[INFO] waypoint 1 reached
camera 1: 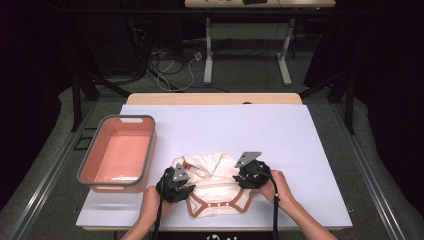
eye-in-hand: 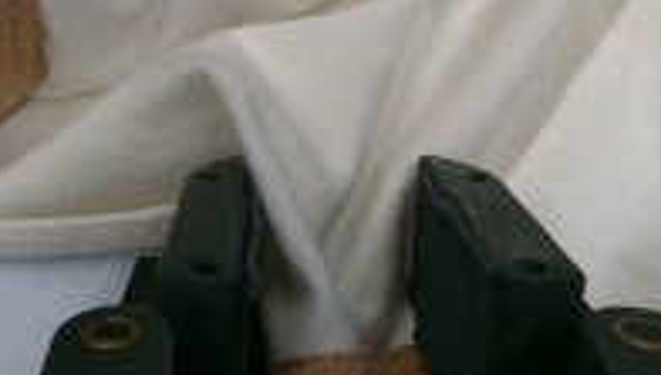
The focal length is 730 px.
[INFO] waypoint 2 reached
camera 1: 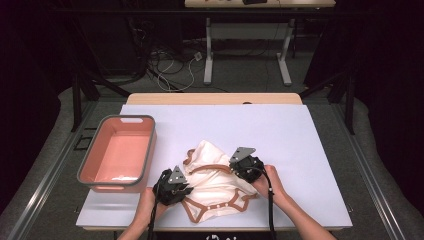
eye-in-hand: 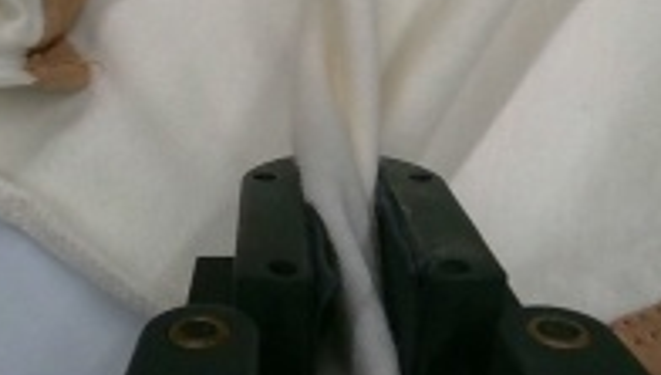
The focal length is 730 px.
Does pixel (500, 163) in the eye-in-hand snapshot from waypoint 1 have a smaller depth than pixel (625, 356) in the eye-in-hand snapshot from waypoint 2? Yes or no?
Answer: No
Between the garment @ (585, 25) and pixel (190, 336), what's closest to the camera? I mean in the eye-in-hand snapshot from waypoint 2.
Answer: Pixel (190, 336)
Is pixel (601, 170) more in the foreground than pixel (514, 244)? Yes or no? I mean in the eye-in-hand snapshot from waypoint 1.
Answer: No
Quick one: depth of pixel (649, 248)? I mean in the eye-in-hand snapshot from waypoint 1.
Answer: Approx. 4 inches
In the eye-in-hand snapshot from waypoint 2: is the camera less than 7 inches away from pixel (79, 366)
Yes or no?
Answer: Yes
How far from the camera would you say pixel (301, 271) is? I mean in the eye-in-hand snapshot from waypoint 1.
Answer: Approx. 4 inches
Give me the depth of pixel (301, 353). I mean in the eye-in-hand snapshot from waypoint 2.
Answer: Approx. 3 inches
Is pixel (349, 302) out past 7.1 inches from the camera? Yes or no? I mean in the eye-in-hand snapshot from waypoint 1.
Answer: No
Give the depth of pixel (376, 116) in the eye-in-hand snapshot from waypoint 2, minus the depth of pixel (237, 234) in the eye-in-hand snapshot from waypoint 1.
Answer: 1 inch
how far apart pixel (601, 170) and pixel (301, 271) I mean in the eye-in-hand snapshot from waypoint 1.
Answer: Approx. 2 inches
